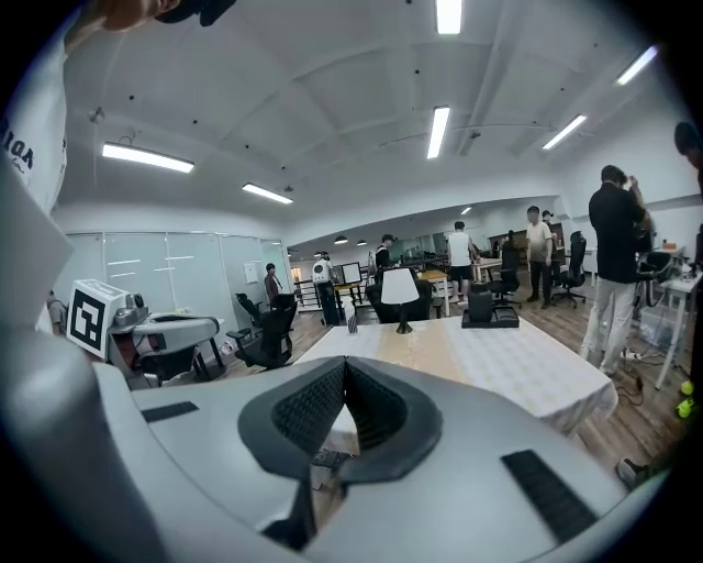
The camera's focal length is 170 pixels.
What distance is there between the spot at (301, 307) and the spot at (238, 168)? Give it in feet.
13.9 feet
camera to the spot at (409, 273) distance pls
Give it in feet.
2.9 feet
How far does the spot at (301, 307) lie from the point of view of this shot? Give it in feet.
17.5 feet
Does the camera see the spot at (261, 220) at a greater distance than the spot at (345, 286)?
yes
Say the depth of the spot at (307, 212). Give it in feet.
14.8 feet
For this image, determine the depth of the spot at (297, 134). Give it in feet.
7.8 feet
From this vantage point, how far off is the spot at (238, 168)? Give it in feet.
8.8 feet
